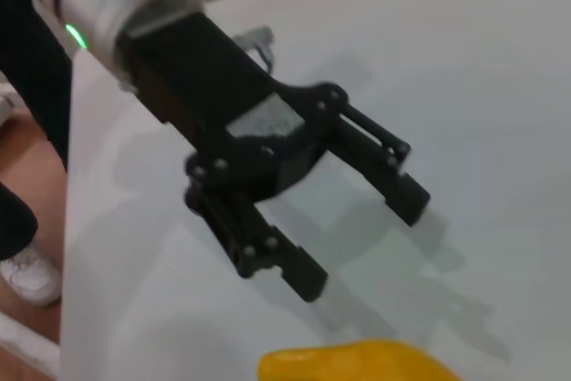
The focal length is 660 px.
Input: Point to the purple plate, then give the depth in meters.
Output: not found
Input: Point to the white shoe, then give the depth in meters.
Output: (26, 276), 1.49 m
